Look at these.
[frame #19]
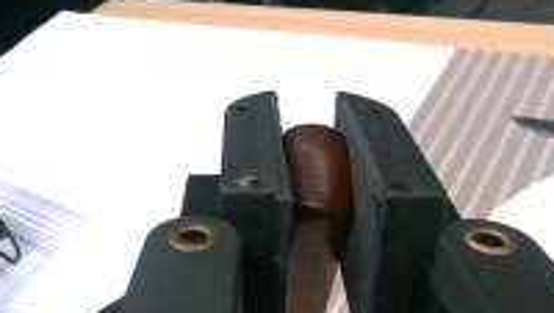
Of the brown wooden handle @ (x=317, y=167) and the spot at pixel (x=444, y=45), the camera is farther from the spot at pixel (x=444, y=45).
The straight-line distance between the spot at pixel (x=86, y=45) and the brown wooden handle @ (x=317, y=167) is 59.4 cm.
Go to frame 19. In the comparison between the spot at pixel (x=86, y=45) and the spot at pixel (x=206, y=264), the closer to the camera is the spot at pixel (x=206, y=264).
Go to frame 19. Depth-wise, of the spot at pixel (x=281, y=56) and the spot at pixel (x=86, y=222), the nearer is the spot at pixel (x=86, y=222).
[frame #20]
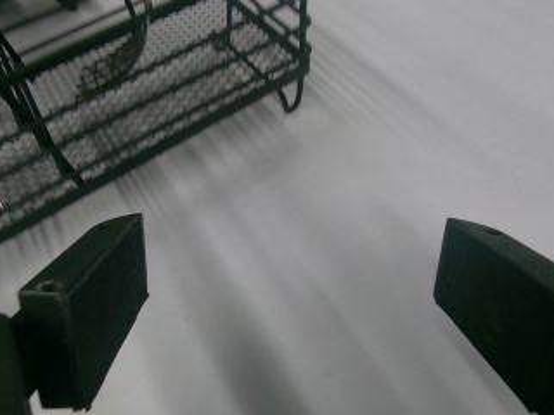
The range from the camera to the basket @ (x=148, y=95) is 19.4 cm.
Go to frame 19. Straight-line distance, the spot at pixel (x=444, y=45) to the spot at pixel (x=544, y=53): 7.7 cm.
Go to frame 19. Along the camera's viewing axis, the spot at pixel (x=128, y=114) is 51.0 cm out.
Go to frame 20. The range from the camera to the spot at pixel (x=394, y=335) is 13.4 cm.
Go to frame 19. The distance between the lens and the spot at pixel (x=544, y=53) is 45.5 cm.
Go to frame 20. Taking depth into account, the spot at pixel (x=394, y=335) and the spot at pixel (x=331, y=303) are 2.4 cm apart.
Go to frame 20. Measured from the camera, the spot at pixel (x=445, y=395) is 12.4 cm away.
